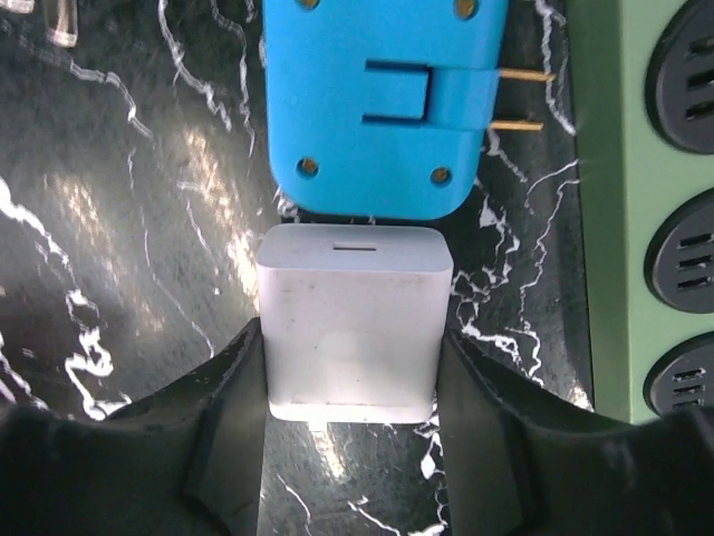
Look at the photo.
Q: Estimate the camera's range to pixel 366,370. Measure in centimeters. Write numbers in words.
A: Thirteen centimetres
Q: Estimate the camera's range to pixel 655,232. Measure in centimeters. Write numbers in words.
A: Eleven centimetres
Q: Estimate the camera's range to pixel 579,22. Measure in centimeters. Write numbers in words.
A: Ten centimetres
Q: Estimate the camera's range to pixel 221,256. Measure in centimeters. Write numbers in words.
A: Fifteen centimetres
Q: Estimate the camera's range to pixel 264,145. Measure in centimeters. Write numbers in words.
A: Thirteen centimetres
Q: Estimate the camera's range to pixel 315,131. Measure in centimeters. Write numbers in words.
A: Eleven centimetres
